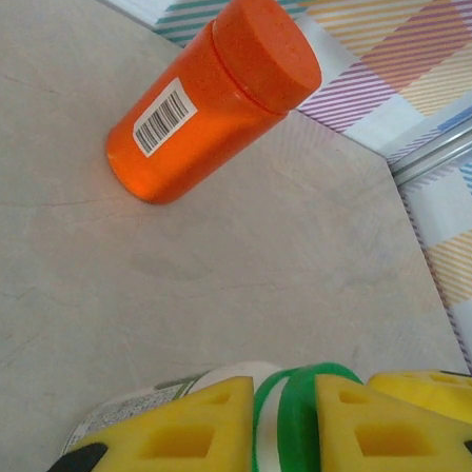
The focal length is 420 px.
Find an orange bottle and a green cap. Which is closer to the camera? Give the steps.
Orange bottle: at (201, 105), depth ≈ 17.7 cm
Green cap: at (281, 453), depth ≈ 8.4 cm
Compare the depths: 8.4 < 17.7
Closer to the camera: green cap
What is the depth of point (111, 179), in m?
0.21
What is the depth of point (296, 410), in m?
0.09
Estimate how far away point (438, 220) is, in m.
0.60
